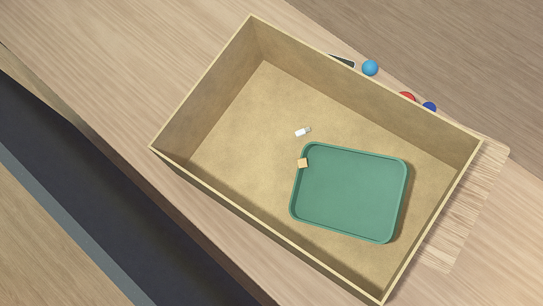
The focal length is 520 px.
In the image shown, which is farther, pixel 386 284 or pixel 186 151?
pixel 186 151

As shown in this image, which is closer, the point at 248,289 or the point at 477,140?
the point at 477,140

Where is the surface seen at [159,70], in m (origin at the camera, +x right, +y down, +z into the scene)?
(-0.319, -0.235, 1.462)

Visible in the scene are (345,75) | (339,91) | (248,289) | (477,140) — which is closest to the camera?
(477,140)

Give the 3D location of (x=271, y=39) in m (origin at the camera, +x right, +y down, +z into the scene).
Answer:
(-0.001, -0.280, 1.271)

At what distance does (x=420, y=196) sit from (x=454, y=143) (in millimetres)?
173

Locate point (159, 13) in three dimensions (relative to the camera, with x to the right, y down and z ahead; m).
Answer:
(-0.331, -0.413, 1.524)

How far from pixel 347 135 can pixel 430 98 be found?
96.7 cm

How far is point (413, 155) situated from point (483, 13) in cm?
127.1

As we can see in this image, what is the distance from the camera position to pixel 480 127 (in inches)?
82.12

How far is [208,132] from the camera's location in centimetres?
137.1

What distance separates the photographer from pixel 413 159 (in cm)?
128.5

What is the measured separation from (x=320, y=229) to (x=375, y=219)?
16.3 centimetres

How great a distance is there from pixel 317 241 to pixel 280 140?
0.28 meters

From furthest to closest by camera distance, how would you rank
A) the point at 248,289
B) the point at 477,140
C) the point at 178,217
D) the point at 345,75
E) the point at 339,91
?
the point at 178,217 → the point at 248,289 → the point at 339,91 → the point at 345,75 → the point at 477,140

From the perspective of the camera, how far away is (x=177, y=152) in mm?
1281

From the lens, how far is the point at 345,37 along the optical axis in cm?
229.3

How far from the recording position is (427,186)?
125.9 centimetres

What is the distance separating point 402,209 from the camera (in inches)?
49.15

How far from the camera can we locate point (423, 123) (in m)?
1.15

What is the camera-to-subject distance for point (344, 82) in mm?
1224

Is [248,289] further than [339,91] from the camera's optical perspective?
Yes

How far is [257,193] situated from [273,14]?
0.53m
